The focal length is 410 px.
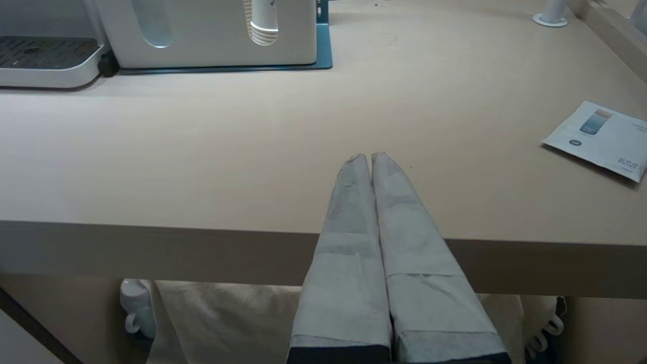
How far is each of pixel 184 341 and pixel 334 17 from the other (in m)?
0.632

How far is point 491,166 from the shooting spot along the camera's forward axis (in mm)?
421

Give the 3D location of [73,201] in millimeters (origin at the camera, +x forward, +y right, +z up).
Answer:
(395, -240, -18)

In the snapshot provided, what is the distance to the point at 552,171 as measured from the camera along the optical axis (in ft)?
1.361

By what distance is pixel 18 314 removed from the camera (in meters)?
0.513

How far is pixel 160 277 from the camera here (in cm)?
43.2

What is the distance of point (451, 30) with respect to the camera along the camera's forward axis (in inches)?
26.41

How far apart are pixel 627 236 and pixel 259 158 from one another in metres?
0.356

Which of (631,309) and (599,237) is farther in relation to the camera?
(631,309)

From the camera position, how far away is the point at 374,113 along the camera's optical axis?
0.496 m

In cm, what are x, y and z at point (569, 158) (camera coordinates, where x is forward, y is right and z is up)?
(42.8, 26.3, 2.5)

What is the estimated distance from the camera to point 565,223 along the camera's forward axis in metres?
0.362

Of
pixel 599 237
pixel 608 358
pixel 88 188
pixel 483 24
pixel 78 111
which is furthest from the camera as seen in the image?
pixel 483 24

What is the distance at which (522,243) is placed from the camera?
351 mm

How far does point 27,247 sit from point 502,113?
0.543 meters

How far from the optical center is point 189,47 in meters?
0.554

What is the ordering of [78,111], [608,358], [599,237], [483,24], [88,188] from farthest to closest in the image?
[483,24], [608,358], [78,111], [88,188], [599,237]

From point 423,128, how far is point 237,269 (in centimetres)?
26.0

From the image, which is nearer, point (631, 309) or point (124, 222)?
point (124, 222)

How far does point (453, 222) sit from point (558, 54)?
0.408 metres

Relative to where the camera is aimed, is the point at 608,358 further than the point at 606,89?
Yes

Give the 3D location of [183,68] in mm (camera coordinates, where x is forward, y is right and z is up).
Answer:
(581, -197, 160)

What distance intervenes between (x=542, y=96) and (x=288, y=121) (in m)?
0.328
